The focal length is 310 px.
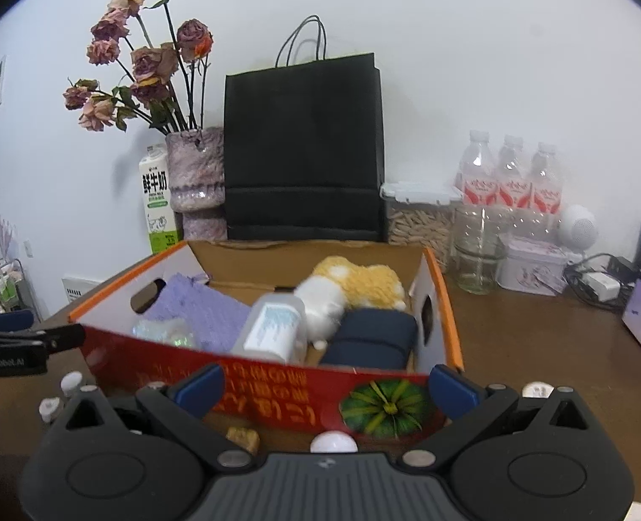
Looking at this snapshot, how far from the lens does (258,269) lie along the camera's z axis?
419 mm

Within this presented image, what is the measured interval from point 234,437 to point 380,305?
19.6cm

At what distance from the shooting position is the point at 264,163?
0.48 metres

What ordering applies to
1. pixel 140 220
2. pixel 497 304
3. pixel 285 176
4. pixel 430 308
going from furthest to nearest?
pixel 140 220
pixel 285 176
pixel 497 304
pixel 430 308

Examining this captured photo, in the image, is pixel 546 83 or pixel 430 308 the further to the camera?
pixel 546 83

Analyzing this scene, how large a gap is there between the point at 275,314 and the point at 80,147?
3.215 ft

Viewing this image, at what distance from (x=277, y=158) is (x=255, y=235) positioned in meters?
0.13

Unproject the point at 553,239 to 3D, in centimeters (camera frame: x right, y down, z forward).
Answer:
(39.7, -4.7, 43.0)

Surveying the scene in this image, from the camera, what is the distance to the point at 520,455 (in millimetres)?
46

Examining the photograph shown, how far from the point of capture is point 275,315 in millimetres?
228

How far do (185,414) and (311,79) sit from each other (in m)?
0.47

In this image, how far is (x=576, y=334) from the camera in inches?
11.08

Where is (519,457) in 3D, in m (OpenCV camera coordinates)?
(0.041, 0.039, 0.045)

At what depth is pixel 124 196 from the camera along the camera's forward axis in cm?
73.7

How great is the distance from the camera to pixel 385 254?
372 mm

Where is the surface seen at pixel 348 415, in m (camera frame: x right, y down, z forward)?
(0.017, 0.097, 0.180)

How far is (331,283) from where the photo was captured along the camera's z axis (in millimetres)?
322

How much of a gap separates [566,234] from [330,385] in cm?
48.9

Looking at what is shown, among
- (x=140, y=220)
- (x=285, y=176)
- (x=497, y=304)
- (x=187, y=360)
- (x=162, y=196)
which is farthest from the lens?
(x=140, y=220)

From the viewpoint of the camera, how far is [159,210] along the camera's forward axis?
1.920 ft

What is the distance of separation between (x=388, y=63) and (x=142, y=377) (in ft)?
1.86

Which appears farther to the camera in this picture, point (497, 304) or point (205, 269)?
point (205, 269)

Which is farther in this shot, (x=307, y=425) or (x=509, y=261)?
(x=509, y=261)
